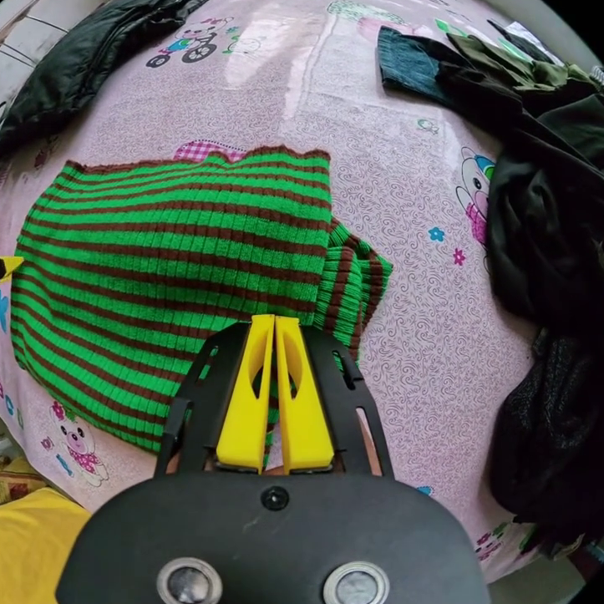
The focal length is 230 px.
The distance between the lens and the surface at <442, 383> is 21.9 cm.
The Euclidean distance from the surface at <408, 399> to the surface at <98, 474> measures 46.7 cm.
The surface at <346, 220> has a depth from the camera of 22.6 cm.
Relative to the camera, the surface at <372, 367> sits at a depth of 21.5 cm.
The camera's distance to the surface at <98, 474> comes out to 21.7 cm.
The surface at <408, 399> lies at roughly 21.2 cm from the camera.
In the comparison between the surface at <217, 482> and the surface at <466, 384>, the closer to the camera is the surface at <217, 482>.
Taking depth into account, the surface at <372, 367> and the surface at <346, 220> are 14.4 cm apart.
